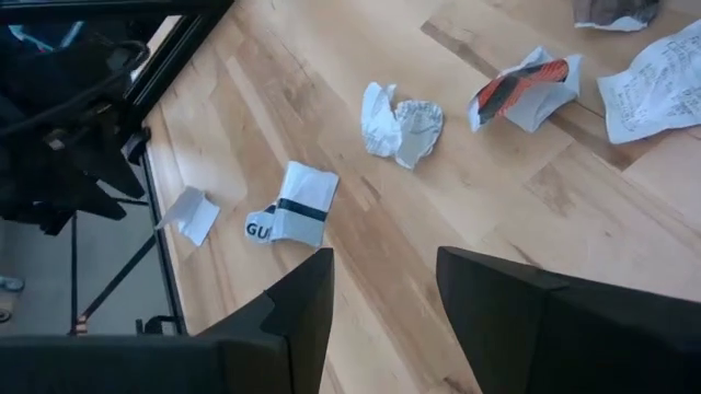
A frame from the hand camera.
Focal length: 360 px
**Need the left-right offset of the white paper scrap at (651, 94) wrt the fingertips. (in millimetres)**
Estimate: 153 mm to the right.

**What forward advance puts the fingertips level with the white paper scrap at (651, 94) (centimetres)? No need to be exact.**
About 10 cm along the axis.

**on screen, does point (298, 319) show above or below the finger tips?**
Point (298, 319) appears below the finger tips in the photo.

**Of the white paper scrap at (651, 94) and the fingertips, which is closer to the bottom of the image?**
The fingertips are nearer the bottom of the image than the white paper scrap at (651, 94).

